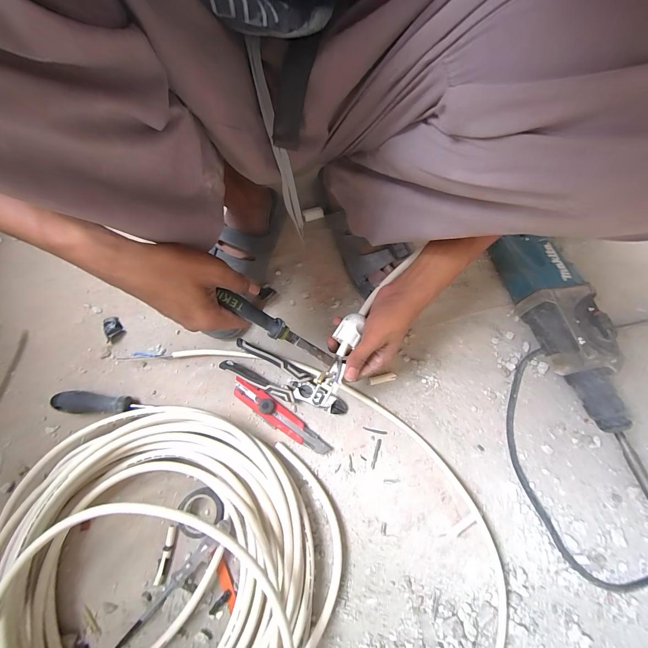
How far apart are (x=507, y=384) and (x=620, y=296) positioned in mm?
265

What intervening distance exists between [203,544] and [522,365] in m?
0.511

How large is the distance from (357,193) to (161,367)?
1.266ft

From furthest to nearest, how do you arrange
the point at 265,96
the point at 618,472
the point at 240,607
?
the point at 618,472
the point at 240,607
the point at 265,96

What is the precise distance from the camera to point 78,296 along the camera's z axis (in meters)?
0.500

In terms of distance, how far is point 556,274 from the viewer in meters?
0.448

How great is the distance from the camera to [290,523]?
1.244 ft

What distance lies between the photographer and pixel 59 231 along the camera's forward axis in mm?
227

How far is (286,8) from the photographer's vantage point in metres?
0.214

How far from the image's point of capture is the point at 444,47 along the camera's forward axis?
17.4 cm

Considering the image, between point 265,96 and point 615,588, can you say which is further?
point 615,588

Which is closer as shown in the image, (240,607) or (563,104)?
(563,104)

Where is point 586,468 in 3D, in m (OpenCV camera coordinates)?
(0.370, 0.204, 0.430)

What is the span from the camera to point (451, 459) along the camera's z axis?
0.433m

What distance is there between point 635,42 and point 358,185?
0.995ft

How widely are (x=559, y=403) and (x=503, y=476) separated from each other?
0.477 ft

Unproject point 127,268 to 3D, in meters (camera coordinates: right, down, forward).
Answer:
(-0.155, -0.044, 0.241)

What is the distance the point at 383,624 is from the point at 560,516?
0.270m

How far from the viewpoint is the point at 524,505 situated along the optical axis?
41.4 cm

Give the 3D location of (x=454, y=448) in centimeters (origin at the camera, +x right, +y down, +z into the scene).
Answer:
(18.8, 17.9, 43.9)

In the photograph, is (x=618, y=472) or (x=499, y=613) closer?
(x=499, y=613)

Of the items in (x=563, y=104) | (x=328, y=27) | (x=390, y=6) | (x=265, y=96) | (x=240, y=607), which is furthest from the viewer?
(x=240, y=607)

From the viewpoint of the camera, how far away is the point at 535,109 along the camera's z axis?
0.443 ft
